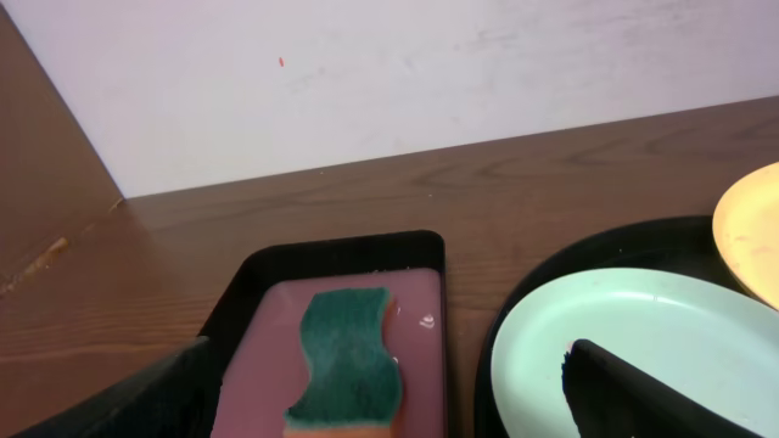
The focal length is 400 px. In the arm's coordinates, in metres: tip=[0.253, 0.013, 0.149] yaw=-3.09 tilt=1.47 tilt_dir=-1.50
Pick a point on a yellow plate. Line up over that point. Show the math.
Yellow plate: at (747, 207)
Spot straight below the gripper: below the image
Offset right in the image ≈ 0.263 m
Offset up in the image ≈ 0.204 m
Image right, in the arm's axes = (cos(yaw), sin(yaw)) = (cos(-3.09), sin(-3.09)) = (-0.999, -0.052)
Image up, in the arm's axes = (-sin(yaw), cos(yaw)) = (0.052, -0.999)
Move = offset right · image right + offset up · image up = 0.263 · (-0.999, -0.052) + 0.204 · (0.052, -0.999) = (-0.252, -0.217) m
Target = tip + move = (0.253, 0.013) + (-0.252, -0.217) = (0.001, -0.204) m
Length of the move = √((-0.252)² + (-0.217)²) = 0.333 m
Lined up to begin with (within 0.02 m)? 0.333 ≥ 0.02, so no
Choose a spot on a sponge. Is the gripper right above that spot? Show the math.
Sponge: at (347, 406)
Spot straight below the gripper: below the image
Offset right in the image ≈ -0.050 m
Offset up in the image ≈ 0.077 m
Image right, in the arm's axes = (cos(yaw), sin(yaw)) = (cos(-3.09), sin(-3.09)) = (-0.999, -0.052)
Image up, in the arm's axes = (-sin(yaw), cos(yaw)) = (0.052, -0.999)
Move = offset right · image right + offset up · image up = -0.050 · (-0.999, -0.052) + 0.077 · (0.052, -0.999) = (0.054, -0.074) m
Target = tip + move = (0.253, 0.013) + (0.054, -0.074) = (0.307, -0.061) m
Length of the move = √(0.054² + (-0.074)²) = 0.092 m
Lined up (within 0.02 m)? 0.092 ≥ 0.02, so no
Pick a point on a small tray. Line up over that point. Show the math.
Small tray: at (666, 243)
Spot straight below the gripper: below the image
Offset right in the image ≈ 0.208 m
Offset up in the image ≈ 0.206 m
Image right, in the arm's axes = (cos(yaw), sin(yaw)) = (cos(-3.09), sin(-3.09)) = (-0.999, -0.052)
Image up, in the arm's axes = (-sin(yaw), cos(yaw)) = (0.052, -0.999)
Move = offset right · image right + offset up · image up = 0.208 · (-0.999, -0.052) + 0.206 · (0.052, -0.999) = (-0.197, -0.217) m
Target = tip + move = (0.253, 0.013) + (-0.197, -0.217) = (0.056, -0.204) m
Length of the move = √((-0.197)² + (-0.217)²) = 0.293 m
Lined up to begin with (within 0.02 m)? 0.293 ≥ 0.02, so no
